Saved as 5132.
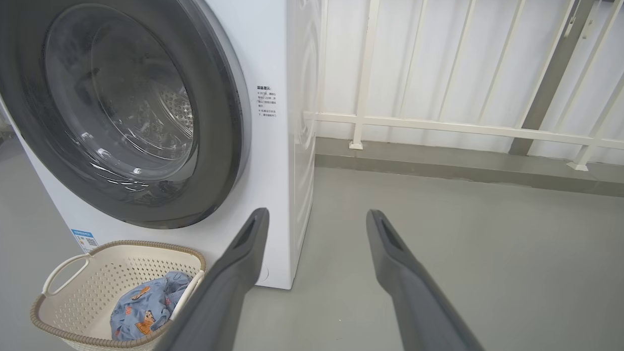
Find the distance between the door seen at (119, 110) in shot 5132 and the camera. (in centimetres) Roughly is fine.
47cm

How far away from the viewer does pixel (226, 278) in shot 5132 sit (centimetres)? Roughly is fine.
7cm

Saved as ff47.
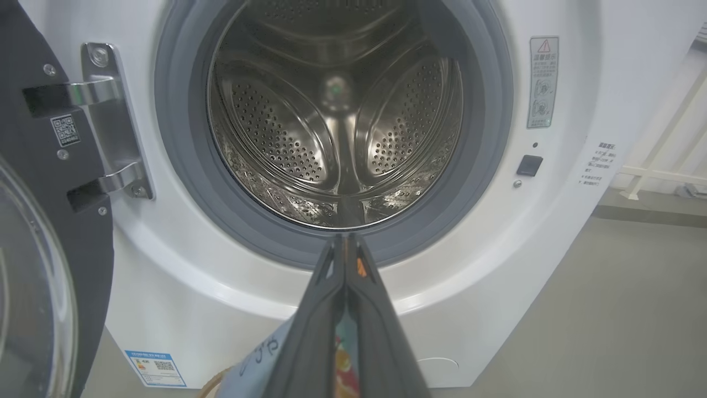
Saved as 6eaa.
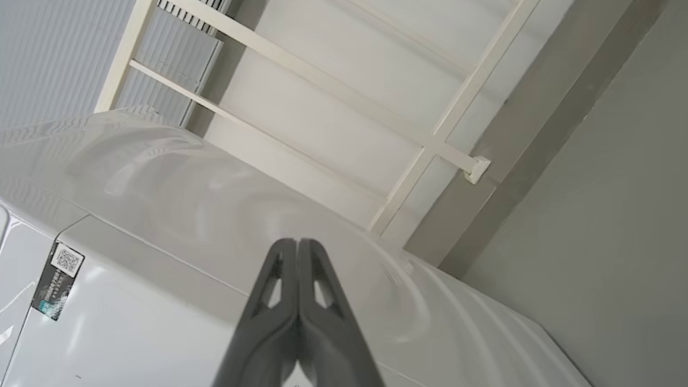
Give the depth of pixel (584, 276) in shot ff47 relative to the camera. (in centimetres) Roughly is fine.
85cm

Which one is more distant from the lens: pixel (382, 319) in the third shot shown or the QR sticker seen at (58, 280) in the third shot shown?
pixel (382, 319) in the third shot shown

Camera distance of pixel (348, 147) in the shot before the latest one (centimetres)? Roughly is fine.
59cm

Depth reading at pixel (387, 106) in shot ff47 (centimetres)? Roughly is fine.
54cm

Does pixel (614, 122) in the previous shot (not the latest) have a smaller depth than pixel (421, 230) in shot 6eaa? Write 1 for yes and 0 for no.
1

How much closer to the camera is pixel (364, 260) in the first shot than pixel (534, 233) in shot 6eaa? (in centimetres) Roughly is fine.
32cm

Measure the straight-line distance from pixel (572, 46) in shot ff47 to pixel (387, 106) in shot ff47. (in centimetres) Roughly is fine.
34cm

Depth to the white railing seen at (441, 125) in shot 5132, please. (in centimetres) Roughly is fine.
117cm

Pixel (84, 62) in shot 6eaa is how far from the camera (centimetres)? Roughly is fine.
102cm

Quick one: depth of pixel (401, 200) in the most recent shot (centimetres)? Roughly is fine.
114cm

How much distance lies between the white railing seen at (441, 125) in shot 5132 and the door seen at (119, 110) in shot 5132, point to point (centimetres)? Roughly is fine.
120cm

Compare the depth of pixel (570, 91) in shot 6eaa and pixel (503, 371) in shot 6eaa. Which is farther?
pixel (570, 91) in shot 6eaa

